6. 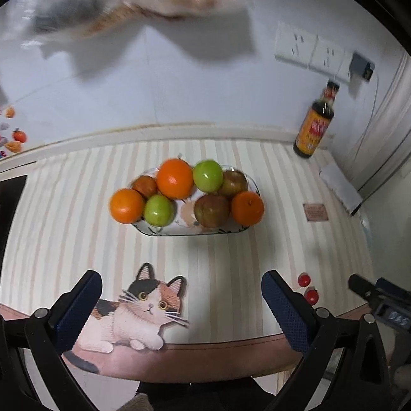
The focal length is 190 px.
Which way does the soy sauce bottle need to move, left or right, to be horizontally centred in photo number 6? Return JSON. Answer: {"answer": "left"}
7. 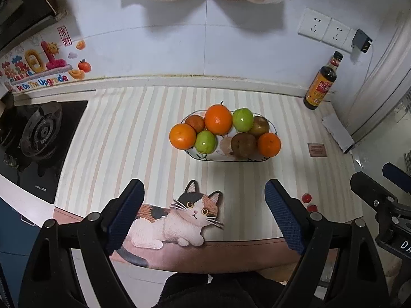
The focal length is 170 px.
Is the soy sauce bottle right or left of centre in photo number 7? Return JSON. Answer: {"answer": "right"}
